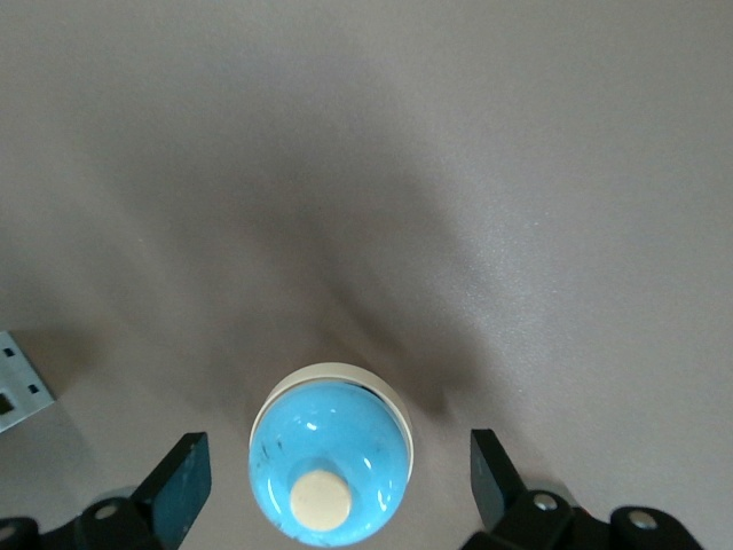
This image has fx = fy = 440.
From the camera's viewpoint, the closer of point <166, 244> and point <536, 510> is point <536, 510>.
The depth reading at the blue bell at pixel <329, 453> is 0.142 metres.
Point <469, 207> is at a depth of 0.166 metres.
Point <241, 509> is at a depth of 0.186 metres.
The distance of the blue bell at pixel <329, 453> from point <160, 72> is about 0.149 metres.
